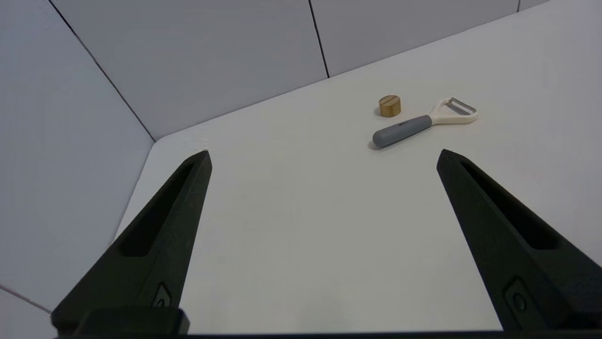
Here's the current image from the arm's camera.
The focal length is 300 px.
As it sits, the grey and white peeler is 2.2 centimetres tall.
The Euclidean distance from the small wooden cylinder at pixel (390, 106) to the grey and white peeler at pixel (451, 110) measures 8.9 centimetres.
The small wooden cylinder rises 2.3 centimetres from the table.
